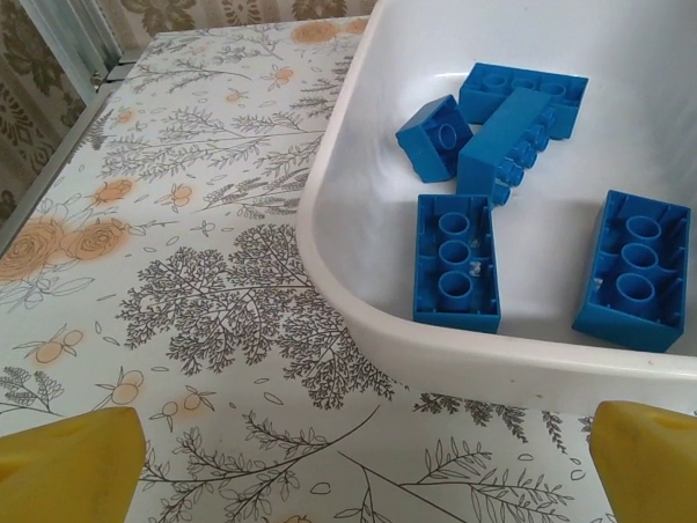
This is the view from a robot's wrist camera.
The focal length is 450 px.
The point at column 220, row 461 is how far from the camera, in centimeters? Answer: Its depth is about 16.6 centimeters.
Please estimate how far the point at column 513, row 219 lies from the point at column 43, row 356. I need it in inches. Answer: About 9.0 inches, straight-line.
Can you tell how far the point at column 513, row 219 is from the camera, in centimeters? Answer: It's 21.8 centimeters away.
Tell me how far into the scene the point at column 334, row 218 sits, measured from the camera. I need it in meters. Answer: Roughly 0.168 meters from the viewpoint.
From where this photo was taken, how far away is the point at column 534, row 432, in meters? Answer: 0.159 meters from the camera.
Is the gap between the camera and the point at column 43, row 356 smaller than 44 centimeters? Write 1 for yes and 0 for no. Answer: 1
